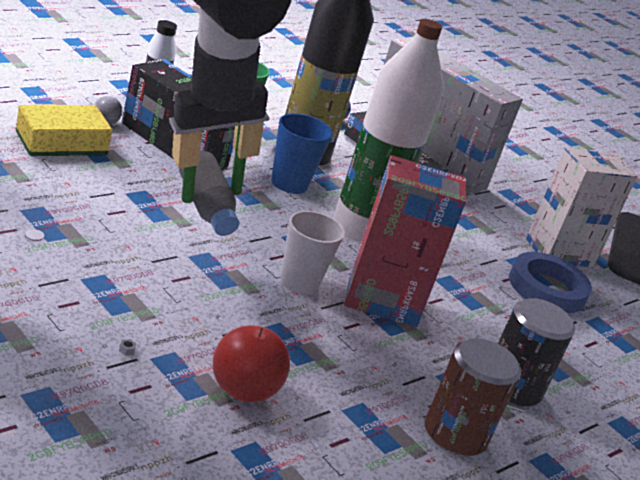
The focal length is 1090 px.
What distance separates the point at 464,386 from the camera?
1.127 meters

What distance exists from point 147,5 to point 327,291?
0.883 metres

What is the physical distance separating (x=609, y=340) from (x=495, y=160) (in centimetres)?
38.1

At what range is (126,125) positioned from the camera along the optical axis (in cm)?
159.7

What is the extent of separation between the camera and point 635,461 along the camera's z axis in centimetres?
124.6

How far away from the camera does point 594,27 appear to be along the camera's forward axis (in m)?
2.681

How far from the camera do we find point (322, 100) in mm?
1594

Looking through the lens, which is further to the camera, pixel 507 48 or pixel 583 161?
pixel 507 48

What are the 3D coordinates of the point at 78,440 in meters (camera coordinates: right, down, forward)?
(-0.231, 0.192, 1.040)

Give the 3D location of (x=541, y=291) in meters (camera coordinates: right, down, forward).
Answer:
(0.299, 0.070, 1.469)

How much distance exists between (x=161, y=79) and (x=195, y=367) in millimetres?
520

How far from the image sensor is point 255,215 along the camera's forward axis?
1483mm

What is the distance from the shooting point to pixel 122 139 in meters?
1.563

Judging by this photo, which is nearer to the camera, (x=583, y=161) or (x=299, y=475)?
(x=299, y=475)

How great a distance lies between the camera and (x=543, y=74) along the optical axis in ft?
7.500

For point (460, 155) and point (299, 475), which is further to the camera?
point (460, 155)

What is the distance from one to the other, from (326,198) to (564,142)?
0.622 m
